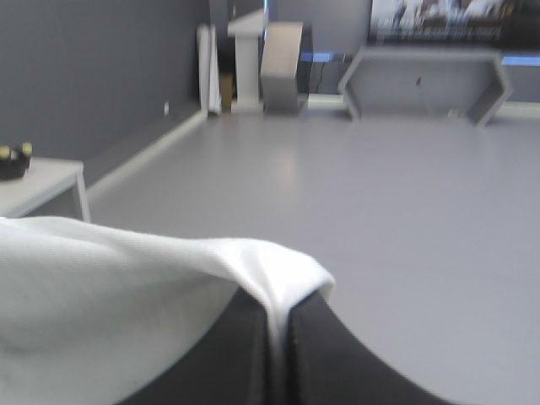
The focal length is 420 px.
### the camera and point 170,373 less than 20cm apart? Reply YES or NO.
YES

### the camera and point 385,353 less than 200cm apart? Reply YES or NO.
YES

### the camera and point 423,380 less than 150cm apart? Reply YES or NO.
YES

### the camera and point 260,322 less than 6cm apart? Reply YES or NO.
NO

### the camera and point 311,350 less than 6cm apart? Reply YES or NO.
NO

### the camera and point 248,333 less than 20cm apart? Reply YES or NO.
YES

